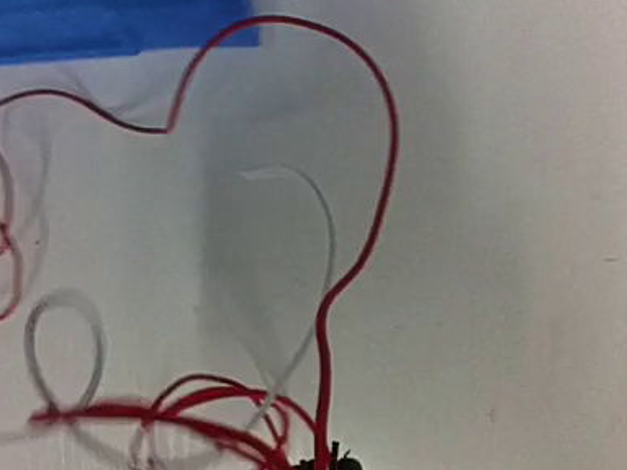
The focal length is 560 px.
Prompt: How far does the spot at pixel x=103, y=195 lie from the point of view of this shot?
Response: 7.7 inches

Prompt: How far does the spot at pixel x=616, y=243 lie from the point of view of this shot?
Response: 7.3 inches

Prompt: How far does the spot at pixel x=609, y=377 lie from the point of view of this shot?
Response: 7.2 inches

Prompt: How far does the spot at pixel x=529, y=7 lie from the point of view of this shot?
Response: 7.5 inches

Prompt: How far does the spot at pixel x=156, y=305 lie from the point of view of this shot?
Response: 7.6 inches

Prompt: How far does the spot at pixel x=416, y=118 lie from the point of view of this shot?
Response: 7.5 inches

